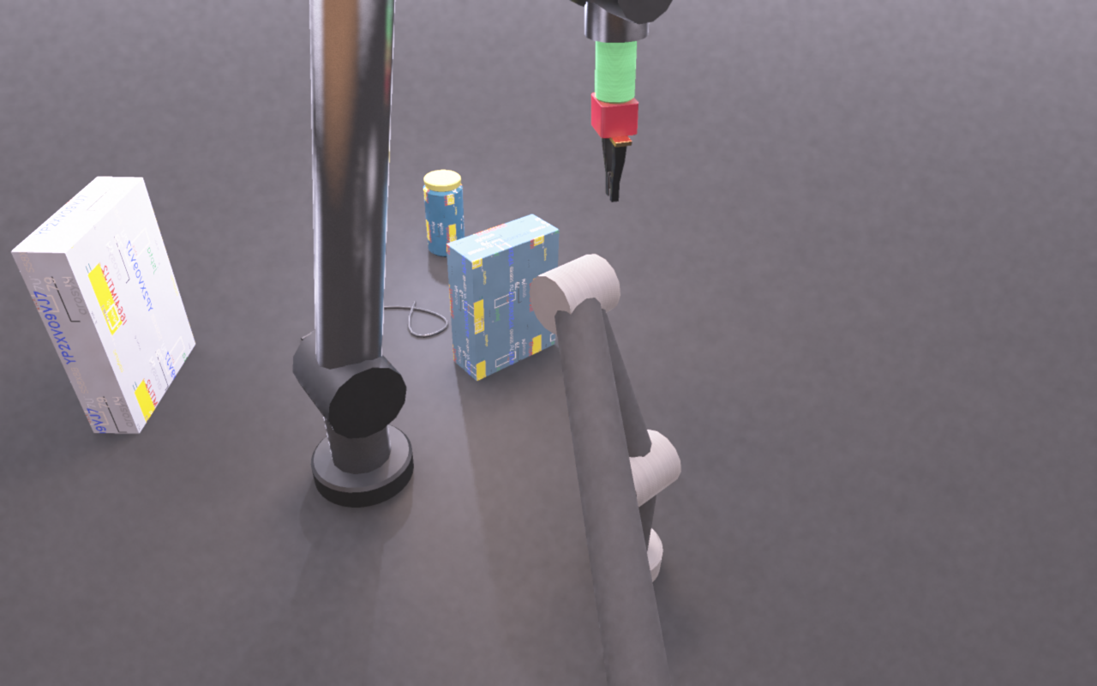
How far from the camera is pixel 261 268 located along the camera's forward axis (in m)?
1.370

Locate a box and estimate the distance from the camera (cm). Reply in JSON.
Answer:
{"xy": [109, 301], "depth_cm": 93.8}

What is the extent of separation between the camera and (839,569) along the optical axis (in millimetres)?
864

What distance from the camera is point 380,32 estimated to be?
2.159 feet

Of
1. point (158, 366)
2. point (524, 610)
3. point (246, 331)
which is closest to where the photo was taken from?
point (524, 610)

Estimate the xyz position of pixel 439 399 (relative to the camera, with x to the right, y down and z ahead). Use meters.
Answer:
(-0.160, 0.082, 1.088)

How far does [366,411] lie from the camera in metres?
0.847

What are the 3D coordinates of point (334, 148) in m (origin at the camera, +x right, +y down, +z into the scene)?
(-0.201, -0.182, 0.699)

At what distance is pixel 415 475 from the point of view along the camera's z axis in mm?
966

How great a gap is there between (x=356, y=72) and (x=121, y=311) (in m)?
0.526

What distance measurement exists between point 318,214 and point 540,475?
1.432 feet

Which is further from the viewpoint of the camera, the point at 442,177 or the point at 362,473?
the point at 442,177

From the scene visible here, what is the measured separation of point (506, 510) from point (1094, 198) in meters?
1.616

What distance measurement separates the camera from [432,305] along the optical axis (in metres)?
1.286

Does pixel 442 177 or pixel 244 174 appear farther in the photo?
pixel 244 174

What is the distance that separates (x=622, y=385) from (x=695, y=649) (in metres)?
0.292

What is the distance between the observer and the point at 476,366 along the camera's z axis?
1107 mm

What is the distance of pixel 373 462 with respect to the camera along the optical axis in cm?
91.7
